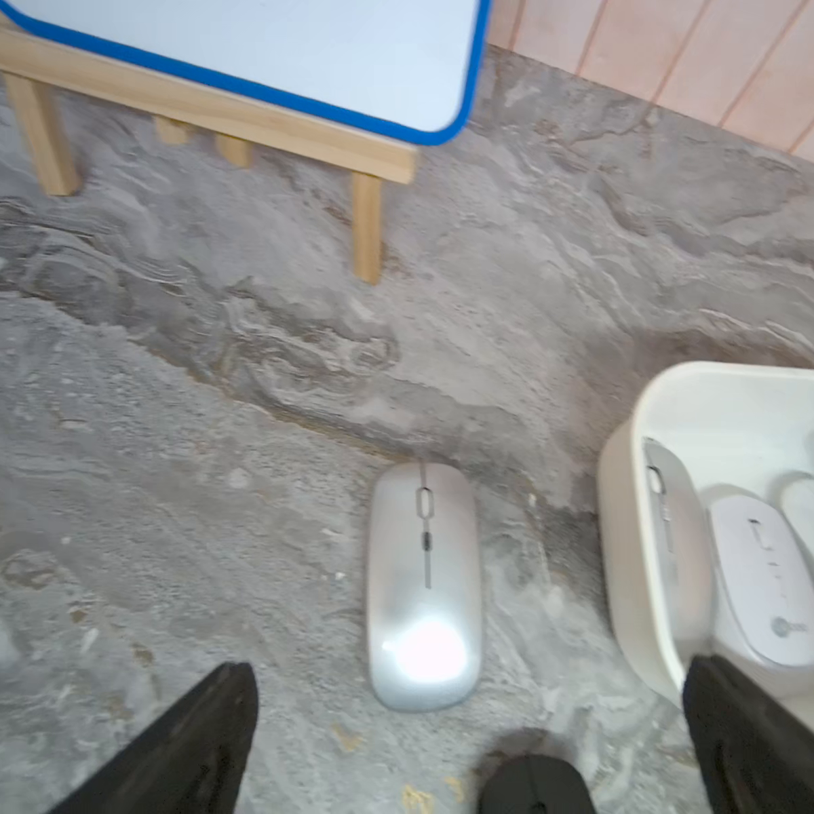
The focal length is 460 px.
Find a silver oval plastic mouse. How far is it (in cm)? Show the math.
Pixel: (422, 586)
Opposite edges: (366, 588), (482, 586)
Size in pixels = sqrt((482 - 366)^2 + (588 - 586)^2) = 116 px
Physical size: about 5.3 cm
Depth = focal length * physical size / size in pixels = 460 * 5.3 / 116 = 21.0 cm
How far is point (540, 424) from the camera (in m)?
0.276
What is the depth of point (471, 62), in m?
0.191
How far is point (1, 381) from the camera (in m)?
0.226
